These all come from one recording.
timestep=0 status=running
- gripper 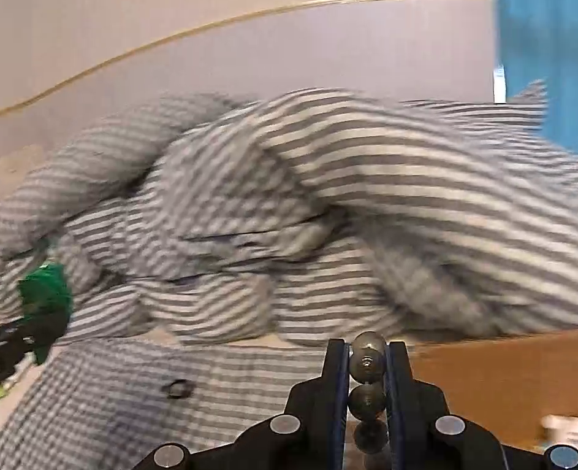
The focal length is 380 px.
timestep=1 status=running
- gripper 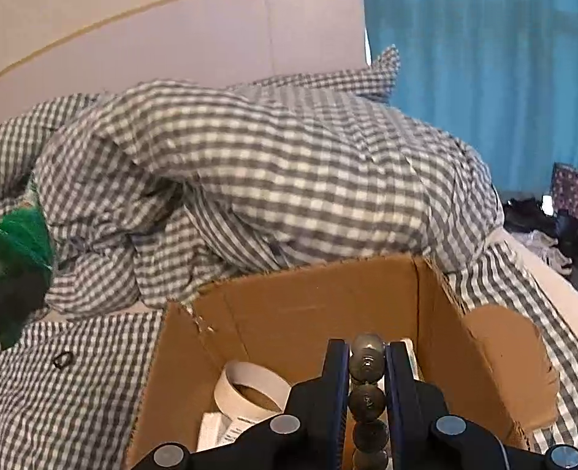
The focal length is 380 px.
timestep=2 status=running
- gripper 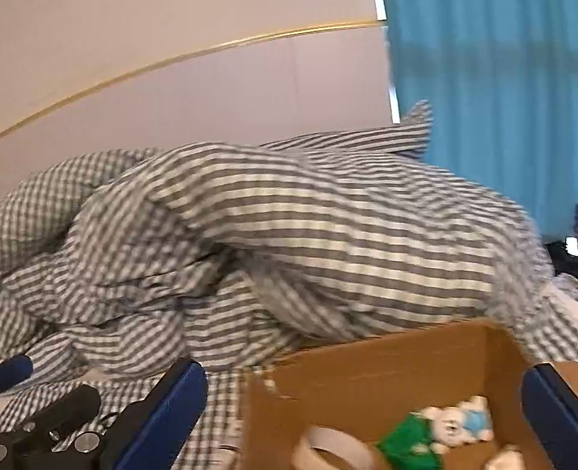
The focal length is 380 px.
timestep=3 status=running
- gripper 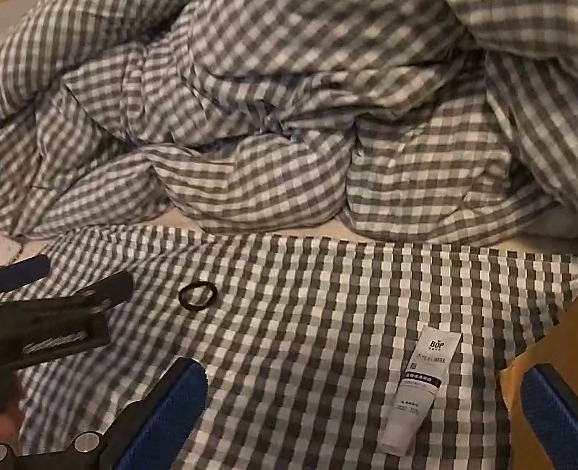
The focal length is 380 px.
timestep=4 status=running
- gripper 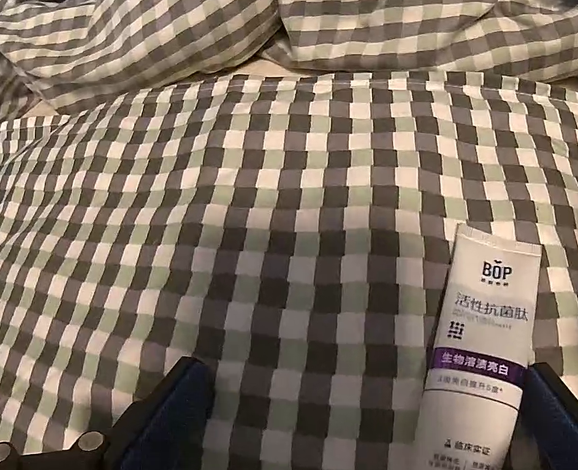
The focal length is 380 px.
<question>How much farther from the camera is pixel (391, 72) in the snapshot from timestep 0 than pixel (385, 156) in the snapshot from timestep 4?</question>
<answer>101.5 centimeters.</answer>
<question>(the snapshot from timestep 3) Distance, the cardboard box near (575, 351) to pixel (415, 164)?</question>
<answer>25.2 centimeters.</answer>
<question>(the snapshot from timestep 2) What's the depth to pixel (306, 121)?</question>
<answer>133.1 centimeters.</answer>
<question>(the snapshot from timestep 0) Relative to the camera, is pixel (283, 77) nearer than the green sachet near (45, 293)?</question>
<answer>Nope.</answer>
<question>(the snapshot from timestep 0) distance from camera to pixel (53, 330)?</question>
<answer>22.3 centimeters.</answer>
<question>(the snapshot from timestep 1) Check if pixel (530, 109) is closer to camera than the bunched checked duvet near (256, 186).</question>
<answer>Nope.</answer>
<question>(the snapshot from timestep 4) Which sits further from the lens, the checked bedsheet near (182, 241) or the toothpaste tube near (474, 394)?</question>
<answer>The checked bedsheet.</answer>
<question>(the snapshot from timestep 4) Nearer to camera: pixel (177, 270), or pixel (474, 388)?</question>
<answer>Pixel (474, 388).</answer>
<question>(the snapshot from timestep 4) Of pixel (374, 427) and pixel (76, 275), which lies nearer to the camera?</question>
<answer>Pixel (374, 427).</answer>
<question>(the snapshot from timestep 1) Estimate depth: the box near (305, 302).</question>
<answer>36.6 centimeters.</answer>
